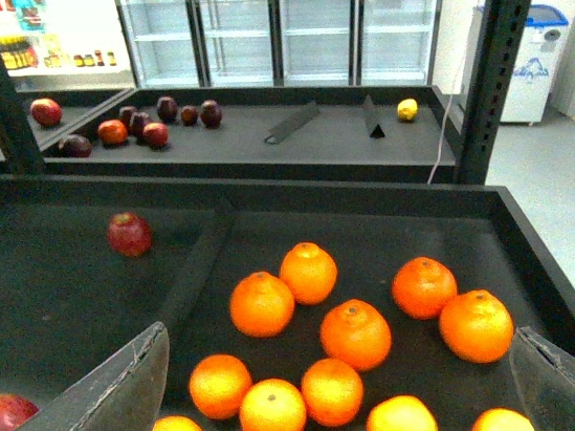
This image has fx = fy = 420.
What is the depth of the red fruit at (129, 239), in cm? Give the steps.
True span ≈ 8.7 cm
Opposite edges: (129, 212), (129, 256)
Span in pixels = 256 - 212 = 44 px
Distance = focal length · true span / span in pixels = 420 · 8.7 / 44 = 83.0 cm
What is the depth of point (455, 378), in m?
0.541
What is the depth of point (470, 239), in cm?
81.8
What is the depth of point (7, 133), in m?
0.985
